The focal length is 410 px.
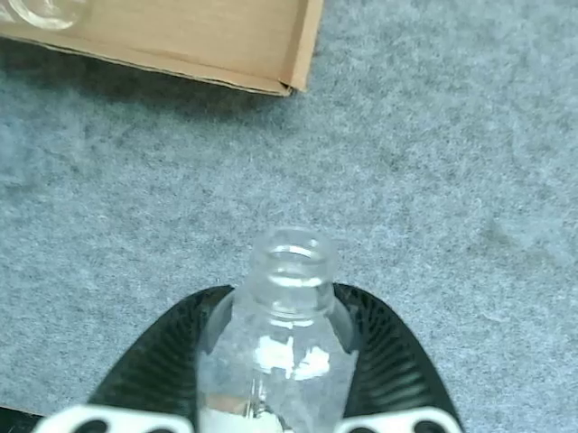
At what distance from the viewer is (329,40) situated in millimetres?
188

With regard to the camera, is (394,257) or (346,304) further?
(394,257)

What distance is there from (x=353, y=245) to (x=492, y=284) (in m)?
0.08

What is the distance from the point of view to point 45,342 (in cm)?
24.3

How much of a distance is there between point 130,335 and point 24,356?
69 mm

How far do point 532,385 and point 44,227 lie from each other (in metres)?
0.30

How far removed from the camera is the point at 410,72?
19.2cm

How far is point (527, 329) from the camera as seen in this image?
23.9cm

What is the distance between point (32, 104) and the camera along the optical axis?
197 millimetres

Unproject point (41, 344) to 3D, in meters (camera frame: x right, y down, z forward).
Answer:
(-0.154, 0.076, 0.243)

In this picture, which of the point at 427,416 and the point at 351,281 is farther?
the point at 351,281

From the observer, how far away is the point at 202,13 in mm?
182

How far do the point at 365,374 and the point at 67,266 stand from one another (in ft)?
0.65

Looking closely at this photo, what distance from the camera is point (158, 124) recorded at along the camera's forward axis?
7.90 inches

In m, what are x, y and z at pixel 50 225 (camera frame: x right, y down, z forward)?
(-0.133, 0.004, 0.218)

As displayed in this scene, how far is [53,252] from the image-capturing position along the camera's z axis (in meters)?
0.22

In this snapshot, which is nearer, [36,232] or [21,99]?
[21,99]

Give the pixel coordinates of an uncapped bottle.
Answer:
[289,262]
